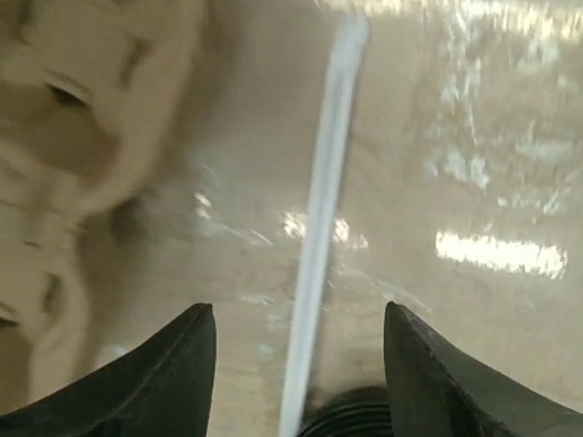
camera-to-pixel 237,141 distance (cm) ... 26
pixel 572,121 camera depth (cm) ... 24
true distance pixel 237,141 to pixel 529,125 (cm) ... 12
pixel 73,100 range from camera (cm) ... 22
pixel 529,125 z distance from camera (cm) ... 24
pixel 448,386 z-depth (cm) ... 9
